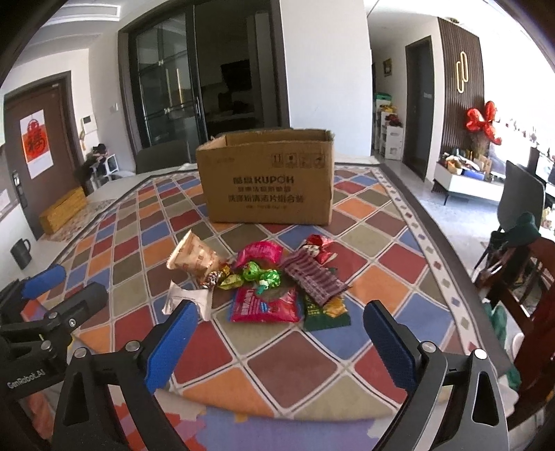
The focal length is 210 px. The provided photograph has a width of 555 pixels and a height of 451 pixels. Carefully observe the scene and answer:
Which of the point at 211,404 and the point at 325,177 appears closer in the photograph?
the point at 211,404

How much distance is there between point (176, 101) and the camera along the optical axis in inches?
56.09

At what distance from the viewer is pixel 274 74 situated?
1226 millimetres

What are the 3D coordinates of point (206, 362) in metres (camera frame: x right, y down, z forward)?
(-0.077, 0.129, 0.188)

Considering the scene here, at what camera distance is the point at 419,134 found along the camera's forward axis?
247.0cm

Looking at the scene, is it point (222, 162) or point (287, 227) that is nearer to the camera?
point (222, 162)

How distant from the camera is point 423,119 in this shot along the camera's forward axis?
2.256m

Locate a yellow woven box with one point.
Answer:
(62, 210)

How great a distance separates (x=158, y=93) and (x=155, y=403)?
86.29 inches

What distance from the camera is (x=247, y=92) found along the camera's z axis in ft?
9.663

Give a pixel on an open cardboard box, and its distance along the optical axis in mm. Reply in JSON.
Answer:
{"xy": [267, 183], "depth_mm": 339}

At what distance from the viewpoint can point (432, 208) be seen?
1812 millimetres

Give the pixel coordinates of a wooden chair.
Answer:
[542, 324]

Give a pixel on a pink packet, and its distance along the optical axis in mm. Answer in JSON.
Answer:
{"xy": [265, 305], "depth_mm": 230}

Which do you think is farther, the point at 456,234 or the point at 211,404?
the point at 456,234

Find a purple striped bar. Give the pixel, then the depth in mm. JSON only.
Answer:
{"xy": [312, 277], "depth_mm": 255}

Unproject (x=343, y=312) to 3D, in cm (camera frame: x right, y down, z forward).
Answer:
(7.0, 8.2, 22.3)

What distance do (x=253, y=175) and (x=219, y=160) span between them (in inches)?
2.51

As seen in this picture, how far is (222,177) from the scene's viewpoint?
1.128 feet

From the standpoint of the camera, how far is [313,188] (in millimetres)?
330

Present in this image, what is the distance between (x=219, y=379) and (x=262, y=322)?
8.3 cm

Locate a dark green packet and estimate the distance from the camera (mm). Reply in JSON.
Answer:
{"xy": [323, 316], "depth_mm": 223}

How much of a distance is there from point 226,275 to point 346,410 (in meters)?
0.222
